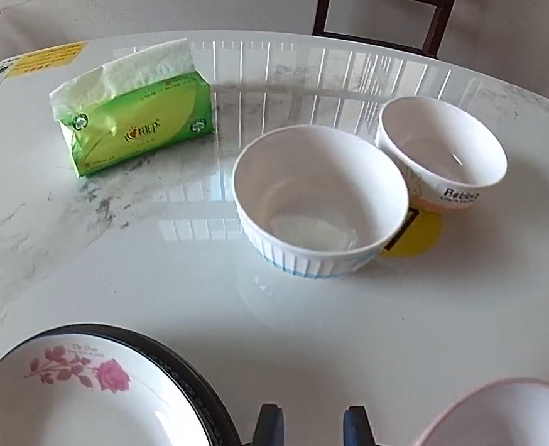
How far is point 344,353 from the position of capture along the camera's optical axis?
24.2 centimetres

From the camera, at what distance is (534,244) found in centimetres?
31.6

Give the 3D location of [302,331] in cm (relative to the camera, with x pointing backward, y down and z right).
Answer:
(-25.1, 7.3, 1.9)

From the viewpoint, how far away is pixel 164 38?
50.7 cm

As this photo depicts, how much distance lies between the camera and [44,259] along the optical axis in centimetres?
27.9

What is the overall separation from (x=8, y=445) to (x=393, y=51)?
625mm

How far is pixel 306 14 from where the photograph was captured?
0.990m

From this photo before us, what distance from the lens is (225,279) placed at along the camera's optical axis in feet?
0.893

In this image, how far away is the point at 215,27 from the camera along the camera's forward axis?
1.029 m

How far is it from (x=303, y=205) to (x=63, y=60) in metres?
0.458

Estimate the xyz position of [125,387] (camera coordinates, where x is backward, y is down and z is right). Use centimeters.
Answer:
(-19.9, 9.2, -9.0)

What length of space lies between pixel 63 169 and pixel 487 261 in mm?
404

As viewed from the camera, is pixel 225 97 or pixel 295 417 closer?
pixel 295 417

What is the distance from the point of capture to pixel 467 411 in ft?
0.518

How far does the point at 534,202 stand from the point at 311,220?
256 millimetres

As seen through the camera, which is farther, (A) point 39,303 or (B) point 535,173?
(B) point 535,173

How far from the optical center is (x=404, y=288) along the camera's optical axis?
0.904 feet

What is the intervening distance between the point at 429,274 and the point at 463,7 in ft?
3.417

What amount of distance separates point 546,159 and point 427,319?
32.1cm

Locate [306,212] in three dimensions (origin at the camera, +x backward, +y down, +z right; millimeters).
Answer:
(-305, -9, 25)

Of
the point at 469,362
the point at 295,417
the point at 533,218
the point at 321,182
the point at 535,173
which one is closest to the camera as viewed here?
the point at 295,417

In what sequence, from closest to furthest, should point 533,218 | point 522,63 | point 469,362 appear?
point 469,362 < point 533,218 < point 522,63

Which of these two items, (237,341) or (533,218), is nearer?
(237,341)
